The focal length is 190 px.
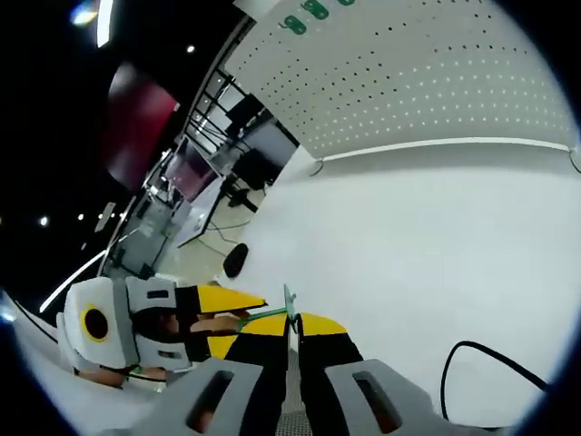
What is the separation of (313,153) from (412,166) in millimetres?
282

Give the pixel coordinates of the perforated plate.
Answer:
(408,73)

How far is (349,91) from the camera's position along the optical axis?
28.2 centimetres

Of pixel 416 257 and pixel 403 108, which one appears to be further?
pixel 403 108

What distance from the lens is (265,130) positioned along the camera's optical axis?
6.687 ft

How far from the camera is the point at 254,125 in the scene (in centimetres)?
232.0

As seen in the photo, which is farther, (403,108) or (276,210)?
(276,210)

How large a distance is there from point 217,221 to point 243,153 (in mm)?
1524

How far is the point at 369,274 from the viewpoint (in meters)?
0.25

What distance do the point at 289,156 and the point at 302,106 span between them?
6.655 feet

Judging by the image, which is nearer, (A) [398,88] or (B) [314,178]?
(A) [398,88]

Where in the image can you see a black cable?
(491, 353)

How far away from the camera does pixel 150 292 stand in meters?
0.12

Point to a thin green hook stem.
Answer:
[270, 314]

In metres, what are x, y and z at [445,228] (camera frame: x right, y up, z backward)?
(0.203, -0.005, -0.199)

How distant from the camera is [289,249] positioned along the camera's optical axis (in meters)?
0.40

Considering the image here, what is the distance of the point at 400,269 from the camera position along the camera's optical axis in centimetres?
21.8

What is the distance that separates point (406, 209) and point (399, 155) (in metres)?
0.14

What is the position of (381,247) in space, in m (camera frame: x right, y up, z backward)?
(0.127, -0.033, -0.257)

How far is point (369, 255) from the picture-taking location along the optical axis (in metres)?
0.27
